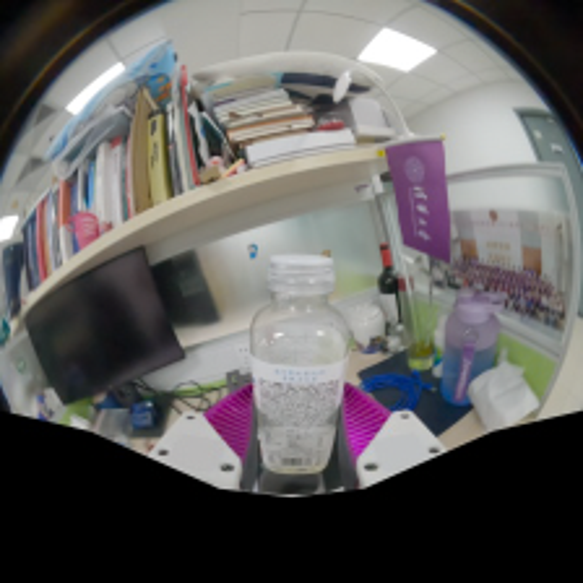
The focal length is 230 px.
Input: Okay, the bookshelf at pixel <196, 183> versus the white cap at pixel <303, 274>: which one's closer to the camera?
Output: white cap
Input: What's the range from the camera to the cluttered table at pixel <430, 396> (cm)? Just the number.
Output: 36.3
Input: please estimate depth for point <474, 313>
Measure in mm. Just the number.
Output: 258
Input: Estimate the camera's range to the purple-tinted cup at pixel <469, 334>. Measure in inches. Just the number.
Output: 10.3
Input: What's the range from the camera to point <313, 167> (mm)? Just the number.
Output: 318
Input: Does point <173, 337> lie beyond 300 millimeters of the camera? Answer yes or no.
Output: Yes.
